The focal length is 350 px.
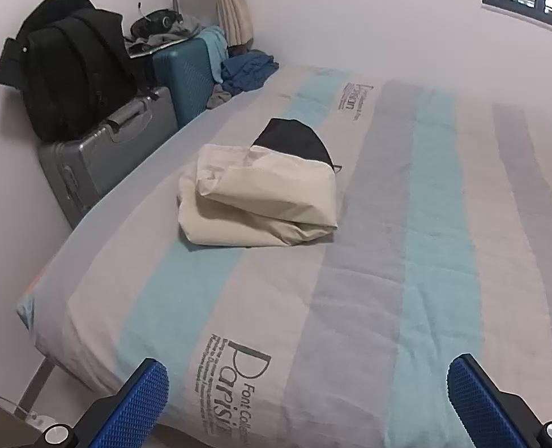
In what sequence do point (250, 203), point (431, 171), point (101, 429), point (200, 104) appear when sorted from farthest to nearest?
point (200, 104) → point (431, 171) → point (250, 203) → point (101, 429)

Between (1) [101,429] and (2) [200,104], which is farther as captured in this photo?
(2) [200,104]

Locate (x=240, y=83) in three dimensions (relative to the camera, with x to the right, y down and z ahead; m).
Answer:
(-0.150, -0.572, 1.326)

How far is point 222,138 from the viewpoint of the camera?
40.88 inches

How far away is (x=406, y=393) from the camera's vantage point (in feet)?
1.303

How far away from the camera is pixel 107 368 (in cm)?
50.6

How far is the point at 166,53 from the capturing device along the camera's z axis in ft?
3.528

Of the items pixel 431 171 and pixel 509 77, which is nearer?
pixel 431 171

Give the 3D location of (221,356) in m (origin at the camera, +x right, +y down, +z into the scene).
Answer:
(-0.080, 0.184, 0.462)

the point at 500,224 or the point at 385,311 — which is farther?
the point at 500,224

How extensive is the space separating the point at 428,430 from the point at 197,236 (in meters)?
0.491

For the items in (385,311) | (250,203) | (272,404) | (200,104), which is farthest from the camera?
(200,104)

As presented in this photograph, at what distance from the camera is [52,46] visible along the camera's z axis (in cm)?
71.5

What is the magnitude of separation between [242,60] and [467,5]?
3.095ft

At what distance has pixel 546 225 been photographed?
65.5 cm

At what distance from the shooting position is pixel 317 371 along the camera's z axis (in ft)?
1.429

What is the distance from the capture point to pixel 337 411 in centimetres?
39.3

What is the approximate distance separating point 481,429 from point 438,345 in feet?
1.413

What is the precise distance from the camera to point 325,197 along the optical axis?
2.013 ft

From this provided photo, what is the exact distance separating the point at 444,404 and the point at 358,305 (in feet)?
0.668

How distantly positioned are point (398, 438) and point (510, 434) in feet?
1.253

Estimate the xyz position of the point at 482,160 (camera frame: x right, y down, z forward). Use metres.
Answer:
(0.586, -0.200, 0.868)

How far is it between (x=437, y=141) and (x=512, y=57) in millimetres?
640
